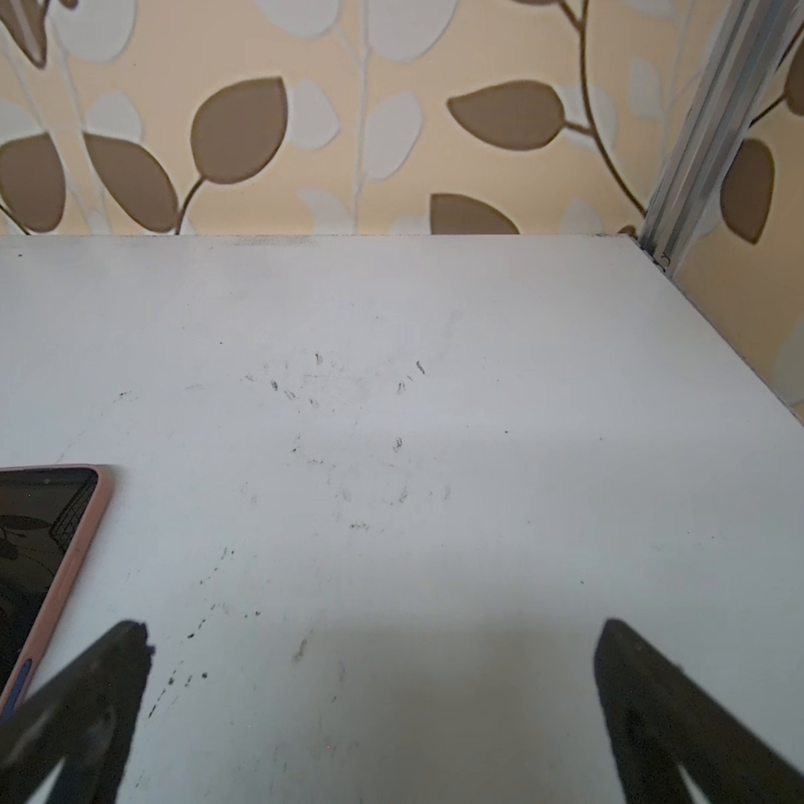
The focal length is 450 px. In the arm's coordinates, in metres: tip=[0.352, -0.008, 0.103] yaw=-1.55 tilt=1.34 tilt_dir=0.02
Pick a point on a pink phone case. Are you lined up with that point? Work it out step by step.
Pink phone case: pixel (37, 640)
Going straight down, the gripper lands at: (359, 770)
Error right in the picture ~ -0.130 m
Error up in the picture ~ 0.039 m
Picture right, in the arm's axes = (cos(yaw), sin(yaw)) = (cos(-1.55), sin(-1.55)) = (0.021, -1.000)
Picture up, in the arm's axes = (-sin(yaw), cos(yaw)) = (1.000, 0.021)
Move = error right * picture right + error up * picture up = -0.130 * (0.021, -1.000) + 0.039 * (1.000, 0.021) = (0.036, 0.131) m
Goal = tip + move = (0.352, -0.008) + (0.036, 0.131) = (0.388, 0.123) m
Distance to move = sqrt(0.036**2 + 0.131**2) = 0.136 m
Lined up (within 0.02 m)? 0.136 >= 0.02, so no
